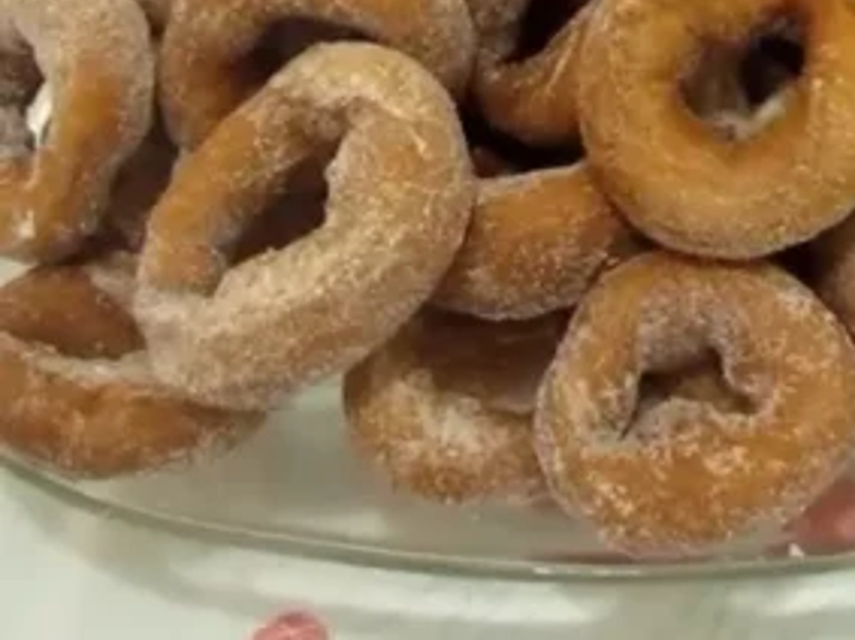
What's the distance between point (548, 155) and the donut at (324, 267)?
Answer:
3 inches
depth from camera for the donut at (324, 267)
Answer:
25 inches
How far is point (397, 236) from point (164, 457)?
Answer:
3 inches
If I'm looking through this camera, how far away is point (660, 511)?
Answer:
25 inches
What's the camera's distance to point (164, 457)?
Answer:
27 inches
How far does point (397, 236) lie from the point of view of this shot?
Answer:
25 inches
